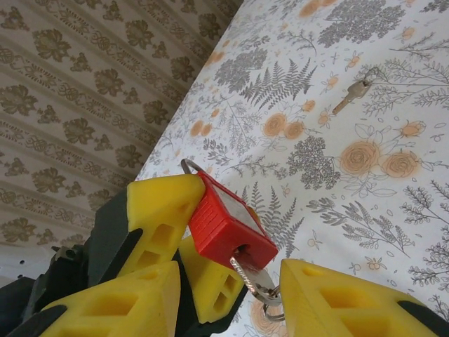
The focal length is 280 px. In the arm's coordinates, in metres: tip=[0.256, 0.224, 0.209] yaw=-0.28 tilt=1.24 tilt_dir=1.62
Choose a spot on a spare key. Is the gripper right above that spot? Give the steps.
Spare key: pixel (354, 90)
Going straight down, the gripper lands at: (274, 287)
Error right in the image ≈ 0.044 m
Error up in the image ≈ 0.248 m
Image right, in the arm's axes = (cos(yaw), sin(yaw)) = (cos(-0.28), sin(-0.28)) = (0.961, -0.276)
Image up, in the arm's axes = (-sin(yaw), cos(yaw)) = (0.276, 0.961)
Move = error right × image right + error up × image up = 0.044 × (0.961, -0.276) + 0.248 × (0.276, 0.961) = (0.111, 0.226) m
Target = tip + move = (0.256, 0.224) + (0.111, 0.226) = (0.367, 0.450) m
Length of the move = √(0.111² + 0.226²) = 0.252 m
Lined up (within 0.02 m)? 0.252 ≥ 0.02, so no
